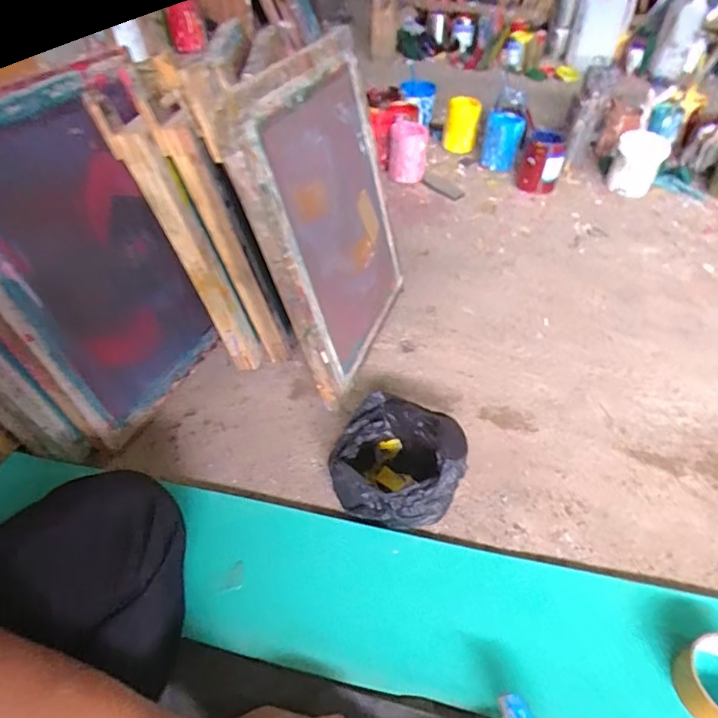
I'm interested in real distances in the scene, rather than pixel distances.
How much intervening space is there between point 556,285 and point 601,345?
0.567ft

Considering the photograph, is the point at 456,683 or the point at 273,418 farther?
the point at 273,418

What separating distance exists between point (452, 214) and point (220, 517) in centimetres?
93.0

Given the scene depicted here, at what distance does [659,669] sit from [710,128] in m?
1.381

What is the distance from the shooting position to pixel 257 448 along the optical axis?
737 millimetres

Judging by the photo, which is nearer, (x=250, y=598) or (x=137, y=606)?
(x=137, y=606)

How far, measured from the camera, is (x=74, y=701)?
1.205 feet

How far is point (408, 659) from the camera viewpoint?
533 mm

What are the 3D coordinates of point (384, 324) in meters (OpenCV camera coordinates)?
(0.049, -0.066, 0.912)

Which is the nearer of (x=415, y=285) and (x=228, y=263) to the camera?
(x=228, y=263)

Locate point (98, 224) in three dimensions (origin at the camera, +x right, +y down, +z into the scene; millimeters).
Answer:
(-359, -186, 662)

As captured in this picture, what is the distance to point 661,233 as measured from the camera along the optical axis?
1.163 meters

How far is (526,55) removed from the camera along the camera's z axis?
6.378 feet

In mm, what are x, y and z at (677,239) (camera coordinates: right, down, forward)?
(757, -283, 1144)

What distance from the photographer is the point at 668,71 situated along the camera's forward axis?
5.878ft

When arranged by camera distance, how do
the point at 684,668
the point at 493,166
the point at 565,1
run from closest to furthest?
the point at 684,668, the point at 493,166, the point at 565,1

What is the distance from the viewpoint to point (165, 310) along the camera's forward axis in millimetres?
788

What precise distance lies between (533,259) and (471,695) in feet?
2.793

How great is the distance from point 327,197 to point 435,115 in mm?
1111

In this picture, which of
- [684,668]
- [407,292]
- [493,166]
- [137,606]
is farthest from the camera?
[493,166]

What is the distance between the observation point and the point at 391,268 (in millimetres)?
934

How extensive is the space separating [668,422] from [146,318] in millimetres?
856

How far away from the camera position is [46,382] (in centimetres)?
62.0
